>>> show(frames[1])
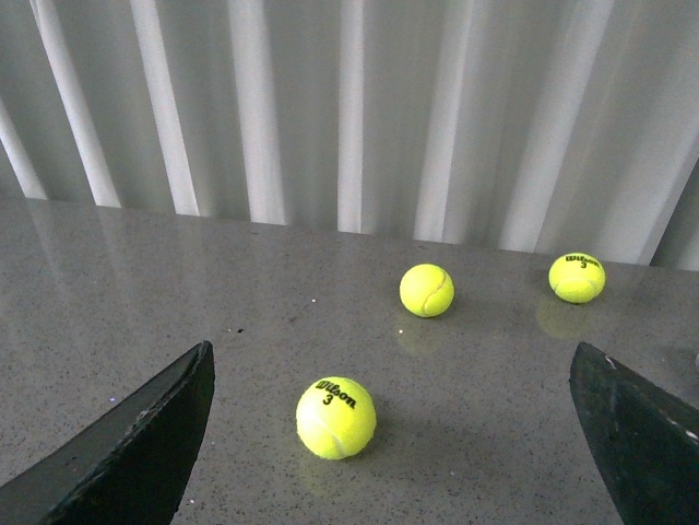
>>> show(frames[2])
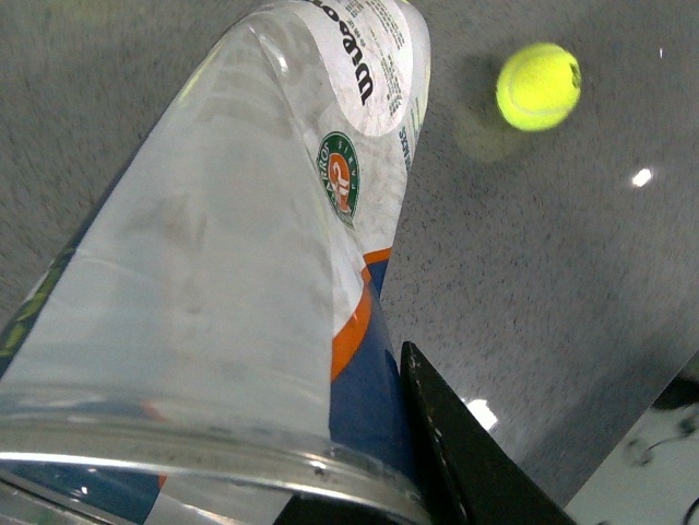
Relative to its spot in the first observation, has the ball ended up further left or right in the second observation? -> right
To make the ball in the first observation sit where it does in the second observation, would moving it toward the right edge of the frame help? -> yes
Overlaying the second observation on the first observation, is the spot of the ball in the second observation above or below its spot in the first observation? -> above
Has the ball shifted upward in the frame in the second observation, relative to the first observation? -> yes
